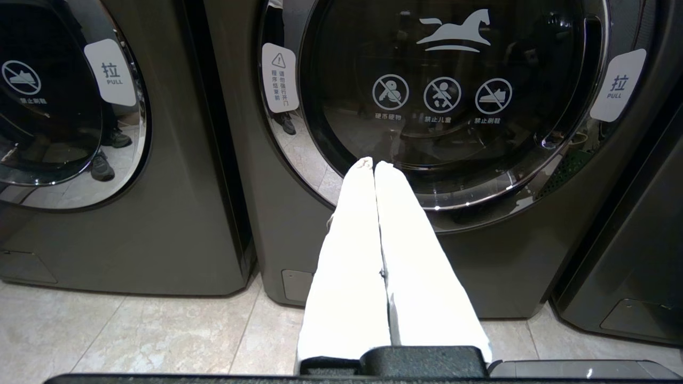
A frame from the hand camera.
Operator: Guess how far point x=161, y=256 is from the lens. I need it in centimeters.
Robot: I'd say 79.0 centimeters.
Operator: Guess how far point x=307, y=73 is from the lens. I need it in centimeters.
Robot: I'd say 50.2 centimeters.
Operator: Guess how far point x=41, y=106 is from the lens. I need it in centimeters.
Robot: I'd say 58.6 centimeters.
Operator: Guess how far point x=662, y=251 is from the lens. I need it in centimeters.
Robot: I'd say 63.5 centimeters.
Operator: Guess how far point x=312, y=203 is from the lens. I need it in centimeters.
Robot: I'd say 64.4 centimeters.
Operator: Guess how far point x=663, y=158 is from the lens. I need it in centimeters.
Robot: I'd say 55.5 centimeters.
